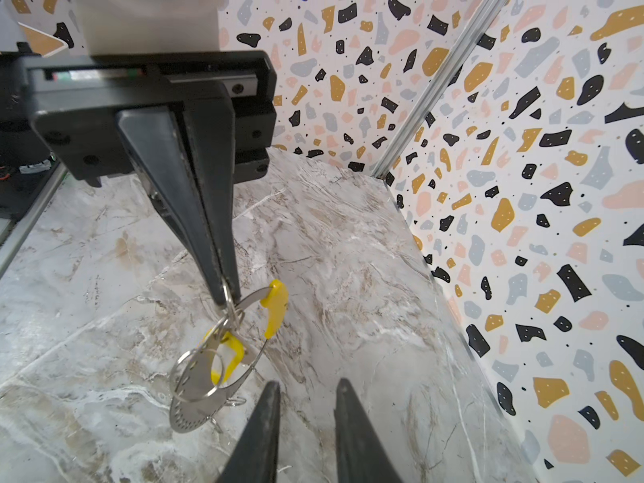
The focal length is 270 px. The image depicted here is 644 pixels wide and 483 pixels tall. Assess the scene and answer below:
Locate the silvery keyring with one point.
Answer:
[250, 298]

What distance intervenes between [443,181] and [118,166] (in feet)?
2.341

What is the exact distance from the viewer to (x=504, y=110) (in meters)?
0.591

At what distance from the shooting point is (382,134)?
2.713ft

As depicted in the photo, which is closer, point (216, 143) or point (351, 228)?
point (216, 143)

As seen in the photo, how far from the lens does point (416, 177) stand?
0.784m

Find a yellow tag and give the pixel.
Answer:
(236, 344)

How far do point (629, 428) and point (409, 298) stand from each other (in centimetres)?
32.0

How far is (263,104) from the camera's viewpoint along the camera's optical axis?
14.4 centimetres

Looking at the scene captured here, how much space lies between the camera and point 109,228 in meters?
0.367

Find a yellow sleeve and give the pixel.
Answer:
(277, 307)

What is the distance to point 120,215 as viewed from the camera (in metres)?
0.387

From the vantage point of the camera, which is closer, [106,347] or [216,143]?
[216,143]

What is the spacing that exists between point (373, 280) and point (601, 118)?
1.449ft

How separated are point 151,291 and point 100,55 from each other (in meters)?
0.303

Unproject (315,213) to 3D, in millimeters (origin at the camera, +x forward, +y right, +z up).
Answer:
(602, -15, 58)

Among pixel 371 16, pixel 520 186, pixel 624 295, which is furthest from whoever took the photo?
pixel 371 16

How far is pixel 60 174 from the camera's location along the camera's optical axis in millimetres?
382

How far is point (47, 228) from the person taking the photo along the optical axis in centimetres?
33.0

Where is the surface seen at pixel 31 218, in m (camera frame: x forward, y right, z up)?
(0.327, -0.373, 0.028)
